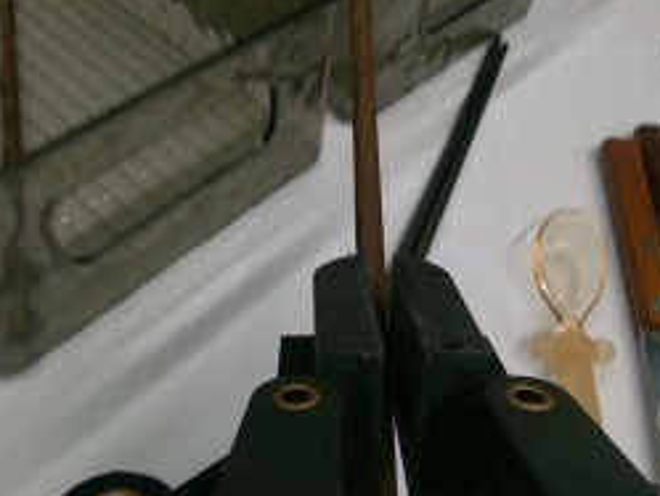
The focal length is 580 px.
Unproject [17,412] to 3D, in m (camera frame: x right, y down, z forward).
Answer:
(-0.097, 0.051, 0.175)

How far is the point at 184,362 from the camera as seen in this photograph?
0.190 metres

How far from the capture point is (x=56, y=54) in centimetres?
27.2

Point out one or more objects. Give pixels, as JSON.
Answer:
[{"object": "brown chopstick", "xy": [369, 176]}]

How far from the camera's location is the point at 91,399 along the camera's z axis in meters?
0.180

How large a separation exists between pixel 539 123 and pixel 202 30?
0.533ft

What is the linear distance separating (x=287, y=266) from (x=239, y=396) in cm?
5.3

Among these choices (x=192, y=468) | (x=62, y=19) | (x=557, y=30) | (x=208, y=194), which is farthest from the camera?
(x=557, y=30)

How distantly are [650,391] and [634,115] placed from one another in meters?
0.154

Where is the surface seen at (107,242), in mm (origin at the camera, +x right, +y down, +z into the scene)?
(-68, -2, 175)

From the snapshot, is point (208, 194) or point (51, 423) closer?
point (51, 423)

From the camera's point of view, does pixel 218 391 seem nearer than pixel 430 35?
Yes

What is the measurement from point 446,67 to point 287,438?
0.264 meters

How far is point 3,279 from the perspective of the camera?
5.95 inches

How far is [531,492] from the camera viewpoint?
0.057 meters

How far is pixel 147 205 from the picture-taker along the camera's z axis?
22.4cm

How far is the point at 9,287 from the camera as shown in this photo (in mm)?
154

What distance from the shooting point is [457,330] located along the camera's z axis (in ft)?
0.267
